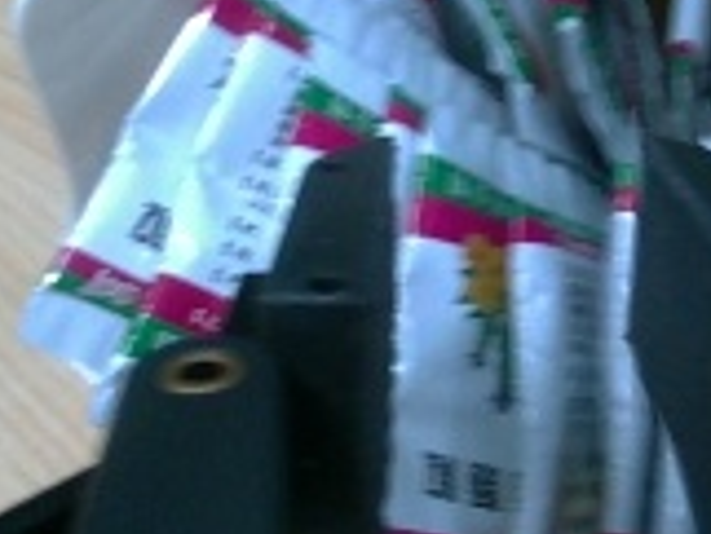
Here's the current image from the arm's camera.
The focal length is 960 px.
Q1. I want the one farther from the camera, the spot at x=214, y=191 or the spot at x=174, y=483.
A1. The spot at x=214, y=191.

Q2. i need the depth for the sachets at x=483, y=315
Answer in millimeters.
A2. 150 mm.

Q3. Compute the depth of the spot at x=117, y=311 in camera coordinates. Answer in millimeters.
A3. 153 mm.

